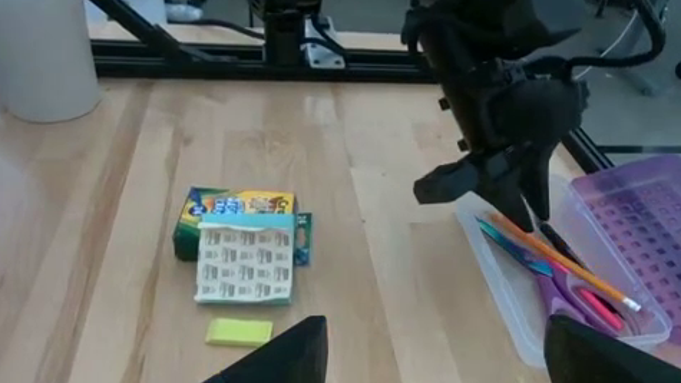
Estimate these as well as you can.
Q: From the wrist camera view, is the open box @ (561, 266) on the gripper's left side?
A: no
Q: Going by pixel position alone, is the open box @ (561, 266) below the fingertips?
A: No.
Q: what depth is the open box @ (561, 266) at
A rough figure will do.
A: Relative to the camera, the open box @ (561, 266) sits at a depth of 44 centimetres.
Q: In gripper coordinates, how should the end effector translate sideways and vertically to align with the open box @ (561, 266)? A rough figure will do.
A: In the gripper's frame, pointing the fingers straight at the open box @ (561, 266) calls for a shift of 15 centimetres to the right and 11 centimetres down.
